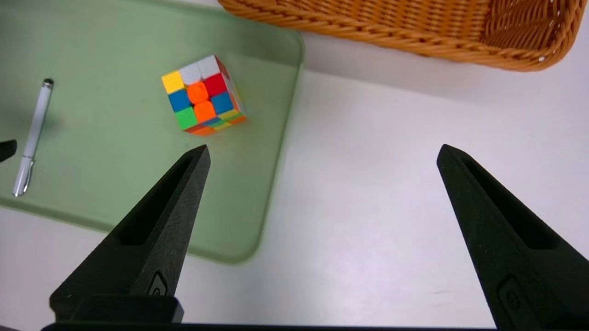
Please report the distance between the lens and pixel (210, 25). 13.1 in.
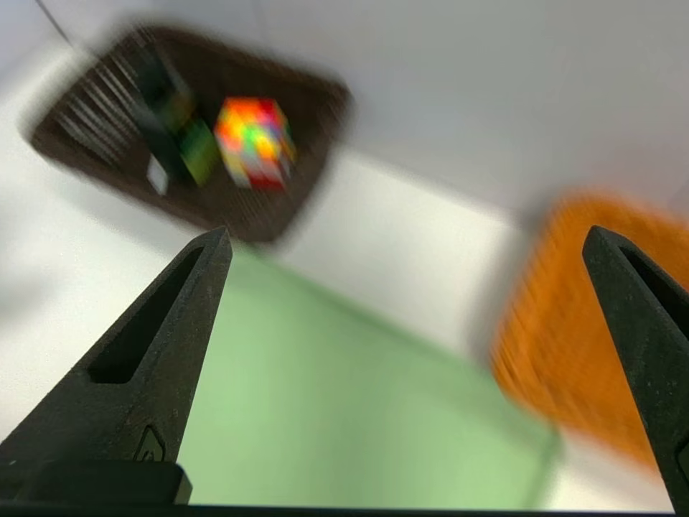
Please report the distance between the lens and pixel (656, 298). 3.5 in.
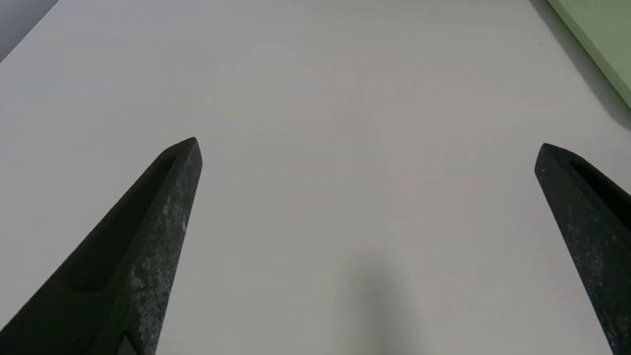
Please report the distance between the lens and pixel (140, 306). 3.3 in.
